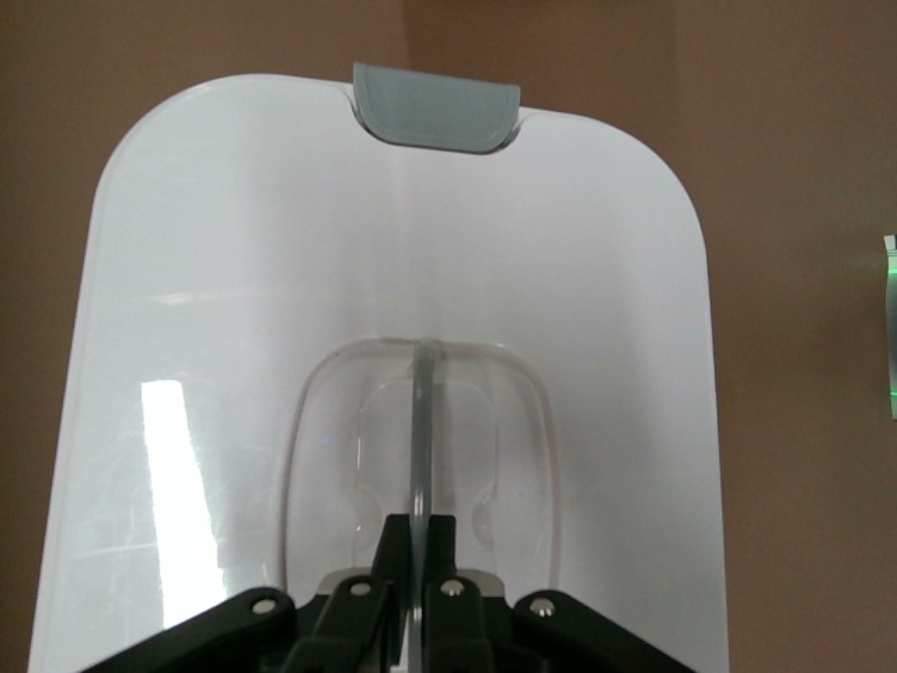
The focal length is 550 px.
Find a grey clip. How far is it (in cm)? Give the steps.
Location: (409, 108)
Edges: (356, 101), (515, 122)
Apparent size = sqrt((515 - 356)^2 + (122 - 101)^2) = 160 px
Real size ≈ 6.0 cm
Distance = focal length * real size / apparent size = 550 * 6.0 / 160 = 20.6 cm
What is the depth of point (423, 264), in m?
0.20
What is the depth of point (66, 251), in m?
0.41
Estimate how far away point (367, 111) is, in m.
0.20
